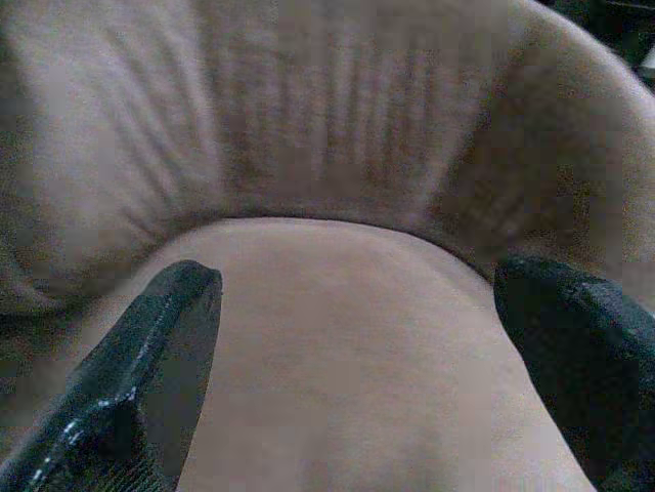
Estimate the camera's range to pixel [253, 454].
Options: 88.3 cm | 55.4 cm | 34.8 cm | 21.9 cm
34.8 cm
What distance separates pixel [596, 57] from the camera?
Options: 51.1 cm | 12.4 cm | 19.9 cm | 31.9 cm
51.1 cm
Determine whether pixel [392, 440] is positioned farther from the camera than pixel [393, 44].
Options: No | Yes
No
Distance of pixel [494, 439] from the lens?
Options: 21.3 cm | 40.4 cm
40.4 cm
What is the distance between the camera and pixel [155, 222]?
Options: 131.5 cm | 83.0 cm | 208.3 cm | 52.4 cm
52.4 cm
